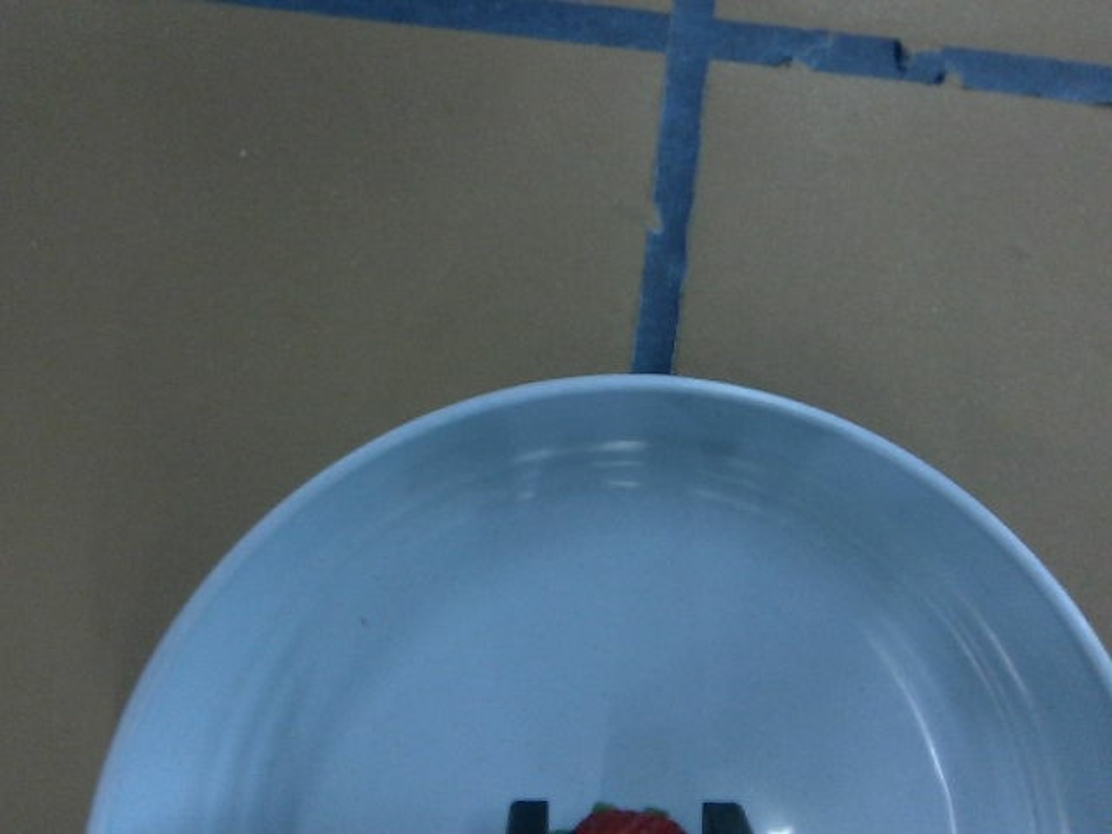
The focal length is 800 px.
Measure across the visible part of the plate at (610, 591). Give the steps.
Actual size ≈ 16.6 cm
Opposite edges: (186, 604), (1074, 604)
Size in pixels = 1074 - 186 = 888 px
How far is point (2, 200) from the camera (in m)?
0.180
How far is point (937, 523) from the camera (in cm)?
15.8
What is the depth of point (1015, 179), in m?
0.180
